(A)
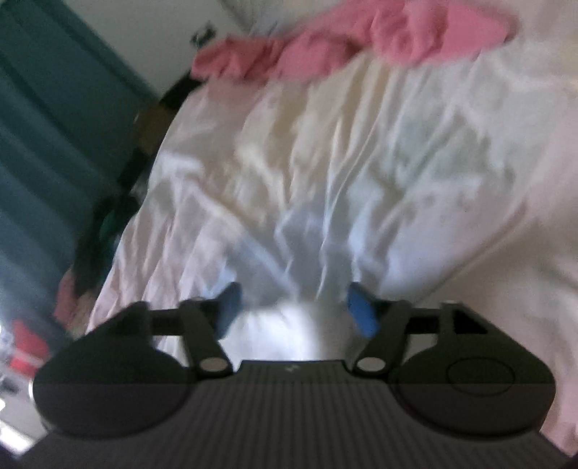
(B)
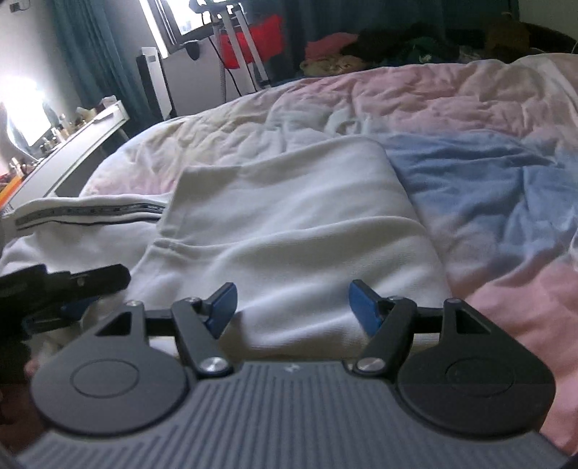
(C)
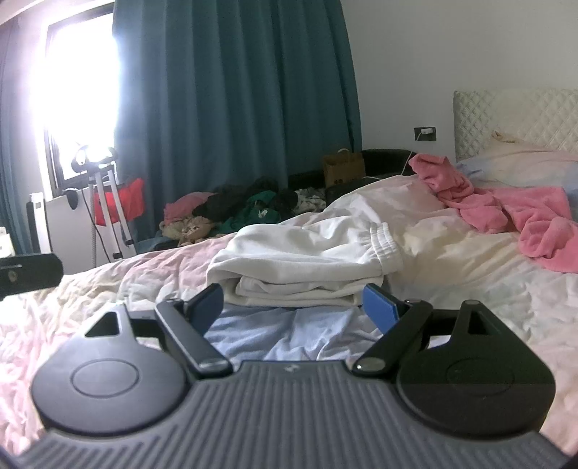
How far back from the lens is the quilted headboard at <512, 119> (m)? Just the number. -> 0.845
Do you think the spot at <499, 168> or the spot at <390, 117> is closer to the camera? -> spot at <499, 168>
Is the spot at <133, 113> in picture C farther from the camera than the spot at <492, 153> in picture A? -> Yes.
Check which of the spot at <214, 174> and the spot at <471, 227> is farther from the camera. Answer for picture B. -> spot at <214, 174>
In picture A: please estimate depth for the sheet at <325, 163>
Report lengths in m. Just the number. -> 0.322
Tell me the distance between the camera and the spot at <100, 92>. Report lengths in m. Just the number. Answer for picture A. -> 1.220
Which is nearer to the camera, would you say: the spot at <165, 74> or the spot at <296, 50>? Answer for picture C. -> spot at <165, 74>
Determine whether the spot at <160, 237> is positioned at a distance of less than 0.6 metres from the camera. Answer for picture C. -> No.
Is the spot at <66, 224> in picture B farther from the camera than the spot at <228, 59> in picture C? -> No.
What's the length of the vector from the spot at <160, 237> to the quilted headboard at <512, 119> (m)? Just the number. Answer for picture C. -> 1.895
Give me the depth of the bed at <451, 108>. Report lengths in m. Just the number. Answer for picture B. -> 0.354
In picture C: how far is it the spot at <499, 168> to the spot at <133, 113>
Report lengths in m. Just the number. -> 1.932
